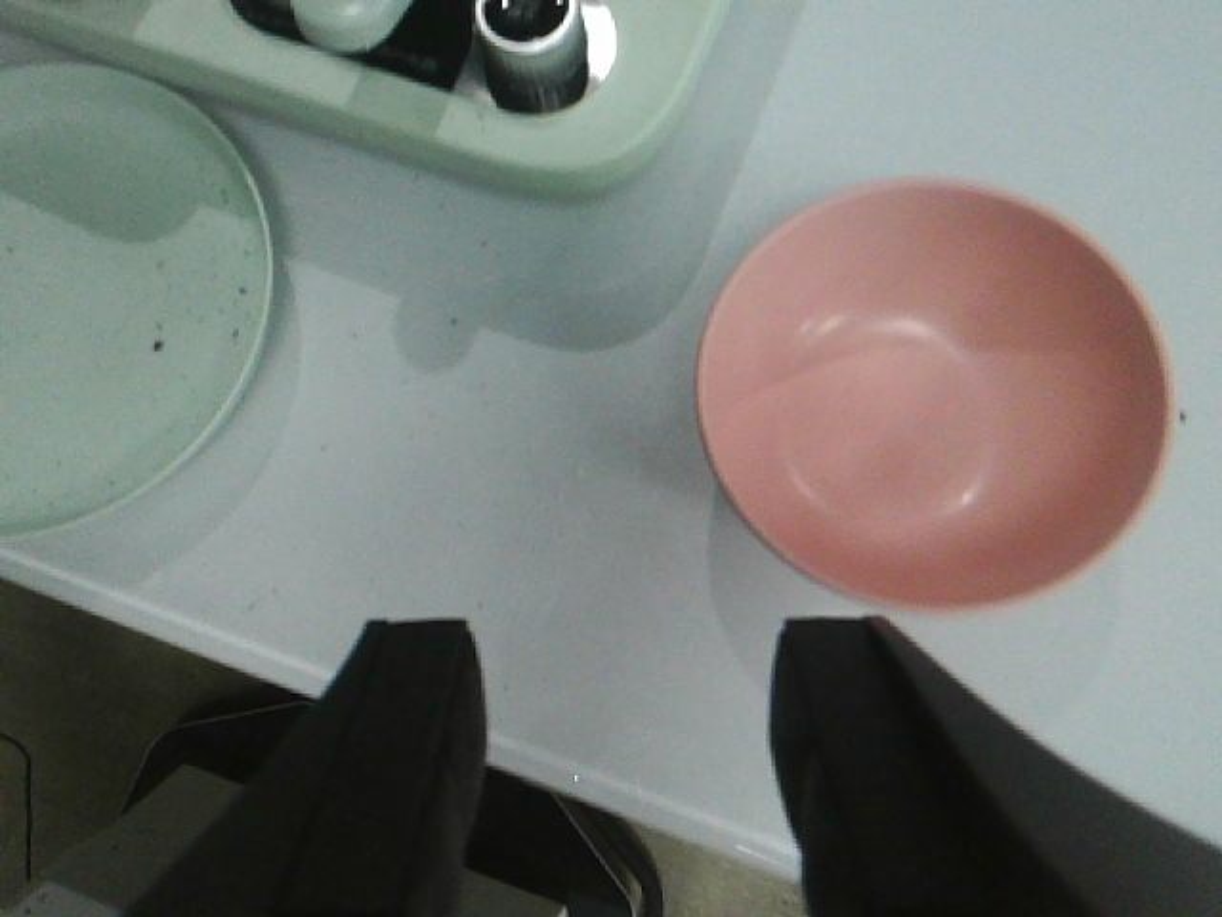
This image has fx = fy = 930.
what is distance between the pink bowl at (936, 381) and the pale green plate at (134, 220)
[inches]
11.6 in

